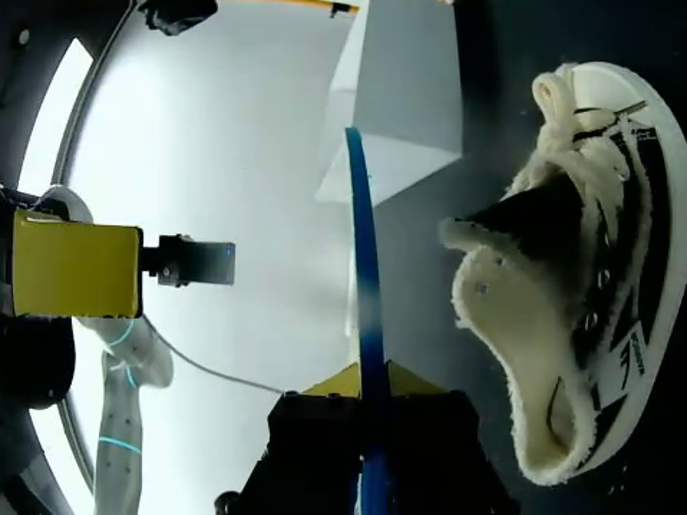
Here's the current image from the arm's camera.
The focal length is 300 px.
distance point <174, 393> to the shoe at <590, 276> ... 1.841 m.
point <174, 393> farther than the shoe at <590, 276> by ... 1.311 m.
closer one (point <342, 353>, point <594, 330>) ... Point <594, 330>.
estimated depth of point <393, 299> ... 0.537 m.
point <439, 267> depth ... 0.380 m.
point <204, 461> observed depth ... 1.399 m.
